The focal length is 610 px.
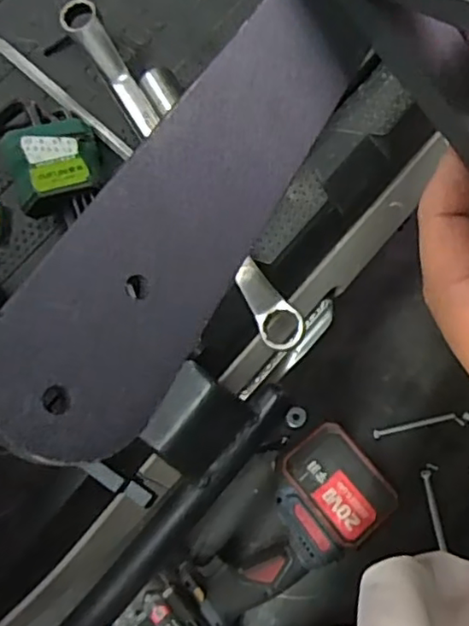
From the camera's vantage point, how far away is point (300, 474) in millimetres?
604

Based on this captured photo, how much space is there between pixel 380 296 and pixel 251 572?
33.4 centimetres

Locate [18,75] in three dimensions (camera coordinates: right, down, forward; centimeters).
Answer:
(-14.3, -16.0, 42.6)

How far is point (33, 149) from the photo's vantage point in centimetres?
37.3

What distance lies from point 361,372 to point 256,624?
283 millimetres

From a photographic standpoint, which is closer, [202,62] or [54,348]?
[54,348]

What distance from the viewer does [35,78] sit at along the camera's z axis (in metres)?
0.424

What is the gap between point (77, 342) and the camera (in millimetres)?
107

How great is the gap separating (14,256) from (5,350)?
12.54 inches

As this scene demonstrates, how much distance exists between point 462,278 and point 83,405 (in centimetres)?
12.0

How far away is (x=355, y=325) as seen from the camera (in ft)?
2.349

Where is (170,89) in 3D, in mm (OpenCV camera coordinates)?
(-39, -140, 384)

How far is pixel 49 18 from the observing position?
439 millimetres

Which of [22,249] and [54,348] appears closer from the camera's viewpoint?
[54,348]

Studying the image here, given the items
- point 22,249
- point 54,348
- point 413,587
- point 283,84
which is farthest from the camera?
point 22,249

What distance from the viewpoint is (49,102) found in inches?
16.48

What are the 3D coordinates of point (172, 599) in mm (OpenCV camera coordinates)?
(-55, 271, 603)

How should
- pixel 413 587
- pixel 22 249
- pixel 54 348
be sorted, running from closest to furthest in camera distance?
1. pixel 54 348
2. pixel 413 587
3. pixel 22 249

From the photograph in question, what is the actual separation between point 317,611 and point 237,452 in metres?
0.352

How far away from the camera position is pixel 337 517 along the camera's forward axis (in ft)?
1.924

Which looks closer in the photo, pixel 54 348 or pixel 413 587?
pixel 54 348

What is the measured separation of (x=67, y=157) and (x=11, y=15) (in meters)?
0.148

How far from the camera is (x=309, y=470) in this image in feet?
1.977
